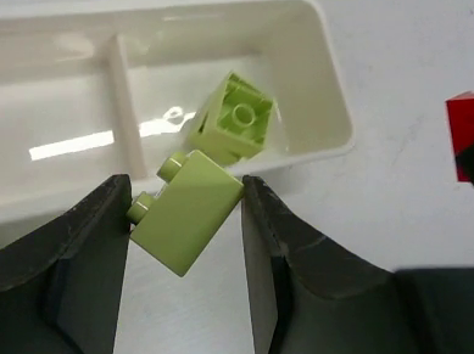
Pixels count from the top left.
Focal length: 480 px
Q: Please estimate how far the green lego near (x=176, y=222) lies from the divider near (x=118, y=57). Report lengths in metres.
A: Close to 0.149 metres.
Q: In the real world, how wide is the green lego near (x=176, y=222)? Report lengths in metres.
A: It's about 0.019 metres across.
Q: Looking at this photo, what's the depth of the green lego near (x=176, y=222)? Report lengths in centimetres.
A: Roughly 13.5 centimetres.
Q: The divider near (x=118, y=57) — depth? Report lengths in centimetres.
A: I'd say 26.2 centimetres.
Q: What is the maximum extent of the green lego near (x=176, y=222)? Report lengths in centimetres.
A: Probably 3.1 centimetres.
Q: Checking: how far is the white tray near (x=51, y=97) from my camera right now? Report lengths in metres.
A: 0.274 metres from the camera.
